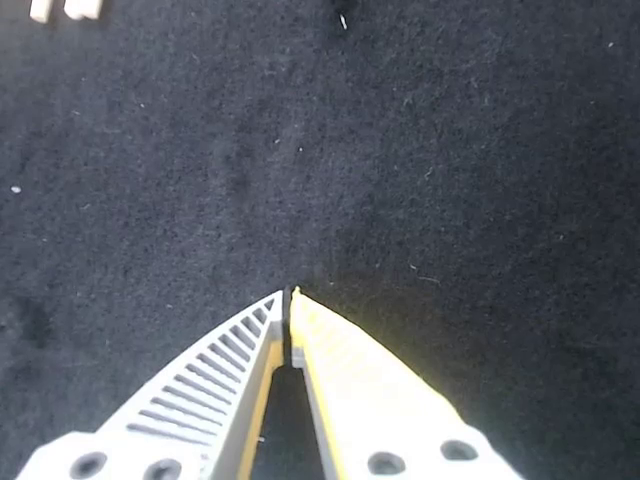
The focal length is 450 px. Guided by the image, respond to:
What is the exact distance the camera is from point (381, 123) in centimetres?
14.1

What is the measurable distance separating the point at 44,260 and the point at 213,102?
70 millimetres

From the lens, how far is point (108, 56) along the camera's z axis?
143 millimetres

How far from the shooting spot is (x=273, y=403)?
134mm

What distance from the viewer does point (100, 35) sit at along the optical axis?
14.3 centimetres

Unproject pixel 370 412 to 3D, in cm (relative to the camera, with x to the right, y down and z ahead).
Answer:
(1.1, 3.1, 8.0)

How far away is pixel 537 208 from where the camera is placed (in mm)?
139

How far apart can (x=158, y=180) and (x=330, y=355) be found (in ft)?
0.257

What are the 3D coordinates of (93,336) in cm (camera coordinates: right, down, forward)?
(-6.5, 3.1, 13.7)

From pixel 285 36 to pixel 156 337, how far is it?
0.101m

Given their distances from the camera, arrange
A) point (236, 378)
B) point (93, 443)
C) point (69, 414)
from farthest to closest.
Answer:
1. point (69, 414)
2. point (236, 378)
3. point (93, 443)

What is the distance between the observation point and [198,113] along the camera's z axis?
0.142m

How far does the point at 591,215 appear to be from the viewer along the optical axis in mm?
139

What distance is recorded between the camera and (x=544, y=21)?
0.473 feet

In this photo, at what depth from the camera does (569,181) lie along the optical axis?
0.140m

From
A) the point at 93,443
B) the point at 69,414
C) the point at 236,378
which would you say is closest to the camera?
the point at 93,443

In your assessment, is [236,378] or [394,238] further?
[394,238]

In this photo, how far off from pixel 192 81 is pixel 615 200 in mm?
136

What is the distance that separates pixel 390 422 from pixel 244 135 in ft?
0.313

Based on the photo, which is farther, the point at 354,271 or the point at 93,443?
the point at 354,271

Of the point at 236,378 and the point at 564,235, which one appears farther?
the point at 564,235

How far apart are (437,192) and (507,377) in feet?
0.193

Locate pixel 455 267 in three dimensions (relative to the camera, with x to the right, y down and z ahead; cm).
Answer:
(4.4, 1.0, 13.8)
